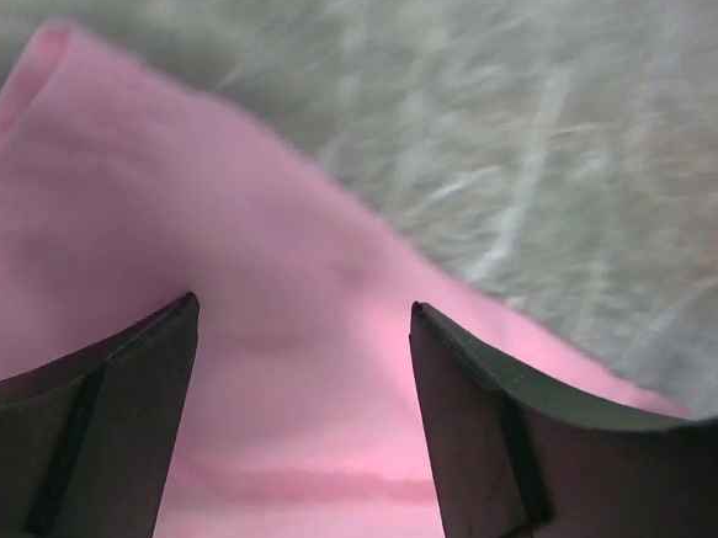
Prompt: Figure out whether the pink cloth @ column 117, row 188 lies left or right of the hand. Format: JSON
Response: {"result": "left"}

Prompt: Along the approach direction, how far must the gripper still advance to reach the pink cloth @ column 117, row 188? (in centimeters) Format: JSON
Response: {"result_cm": 1.7}

